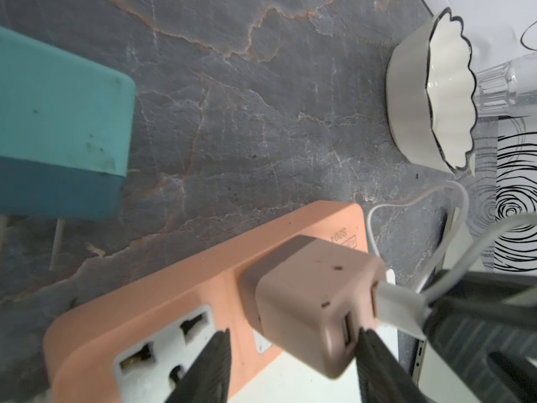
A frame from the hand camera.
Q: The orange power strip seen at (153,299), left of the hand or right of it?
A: left
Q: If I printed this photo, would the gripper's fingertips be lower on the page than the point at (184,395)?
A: nope
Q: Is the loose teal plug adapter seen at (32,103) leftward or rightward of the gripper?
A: left
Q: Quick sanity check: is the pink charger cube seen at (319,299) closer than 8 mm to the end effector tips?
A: nope
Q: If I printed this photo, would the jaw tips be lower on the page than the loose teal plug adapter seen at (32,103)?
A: yep
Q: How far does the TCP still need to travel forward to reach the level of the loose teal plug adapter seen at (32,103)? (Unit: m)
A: 0.015 m
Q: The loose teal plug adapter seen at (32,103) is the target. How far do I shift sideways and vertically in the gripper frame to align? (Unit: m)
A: left by 0.070 m; up by 0.072 m
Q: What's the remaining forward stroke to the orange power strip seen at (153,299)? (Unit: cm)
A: 0.9 cm
